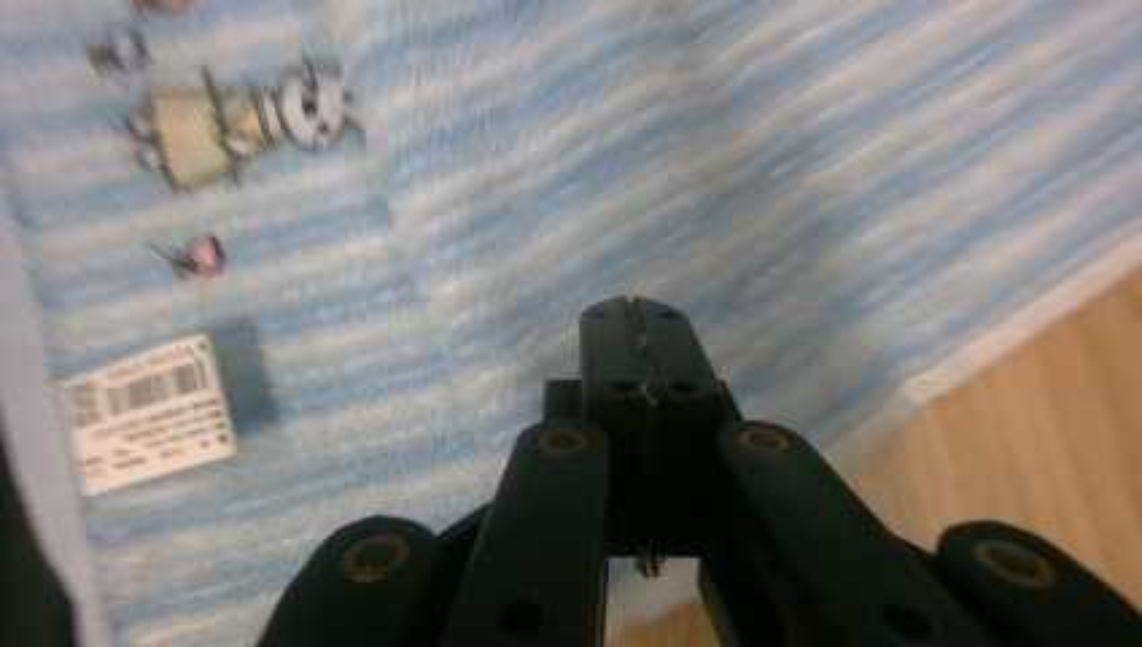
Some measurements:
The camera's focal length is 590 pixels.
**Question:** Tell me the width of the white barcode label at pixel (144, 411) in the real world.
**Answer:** 1.4 in

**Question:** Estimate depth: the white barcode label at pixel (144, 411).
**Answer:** 5.2 in

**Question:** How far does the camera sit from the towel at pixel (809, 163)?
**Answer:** 5.6 in

